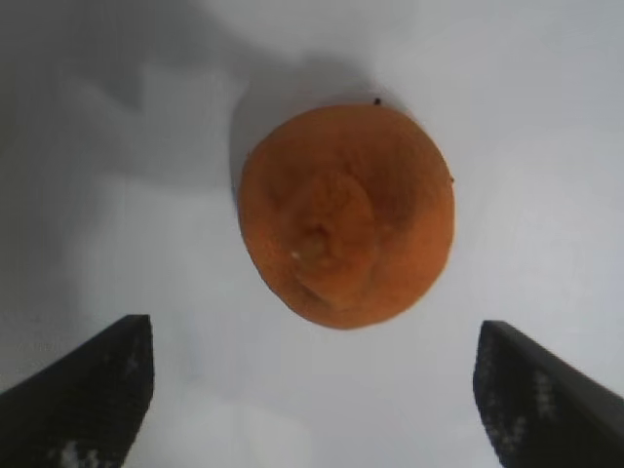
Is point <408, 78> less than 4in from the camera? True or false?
false
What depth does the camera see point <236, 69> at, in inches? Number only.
6.8
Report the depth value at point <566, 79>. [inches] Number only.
6.4
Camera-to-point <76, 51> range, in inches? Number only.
6.9
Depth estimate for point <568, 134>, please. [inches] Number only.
6.5
